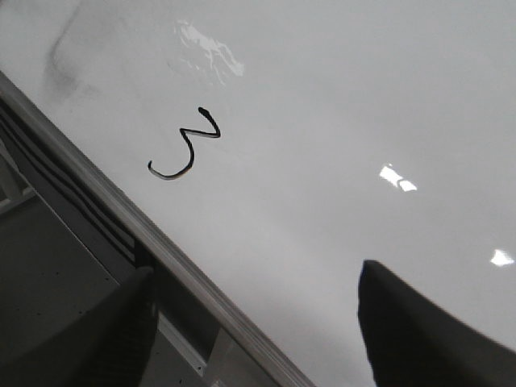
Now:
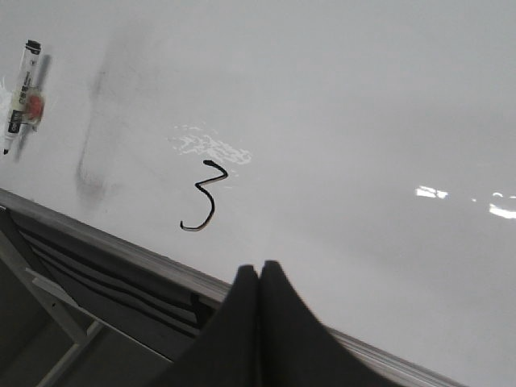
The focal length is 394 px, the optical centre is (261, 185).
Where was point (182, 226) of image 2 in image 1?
[150, 167]
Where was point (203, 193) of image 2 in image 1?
[185, 143]
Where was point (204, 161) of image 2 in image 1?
[199, 108]
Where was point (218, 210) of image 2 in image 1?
[194, 168]
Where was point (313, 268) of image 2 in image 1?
[271, 273]
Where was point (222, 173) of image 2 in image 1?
[214, 131]
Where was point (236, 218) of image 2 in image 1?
[212, 185]
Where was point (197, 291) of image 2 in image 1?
[142, 240]
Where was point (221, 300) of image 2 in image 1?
[164, 260]
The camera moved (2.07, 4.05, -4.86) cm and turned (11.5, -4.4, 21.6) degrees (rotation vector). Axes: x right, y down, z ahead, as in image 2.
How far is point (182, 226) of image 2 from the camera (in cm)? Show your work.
Same point in image 1: (150, 167)
Lens distortion: small
Without the rotation = (150, 167) rotated by (-11.5, 4.4, -21.6) degrees = (195, 281)
Shift in y = 281 - 226 = 55 px
Pixels from centre = 281 - 185 = 96 px
Depth = (focal length * move down - pixels from centre * move ahead) / shift = (394 * 4.05 - 96 * (-4.86)) / 55 = (1595.7 - (-466.56)) / 55 = 2062.26 / 55 = 37.5 cm
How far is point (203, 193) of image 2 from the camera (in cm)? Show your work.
Same point in image 1: (185, 143)
Lens distortion: small
Without the rotation = (185, 143) rotated by (-11.5, 4.4, -21.6) degrees = (220, 246)
Shift in y = 246 - 193 = 53 px
Pixels from centre = 246 - 185 = 61 px
Depth = (focal length * move down - pixels from centre * move ahead) / shift = (394 * 4.05 - 61 * (-4.86)) / 53 = (1595.7 - (-296.46)) / 53 = 1892.16 / 53 = 35.7 cm
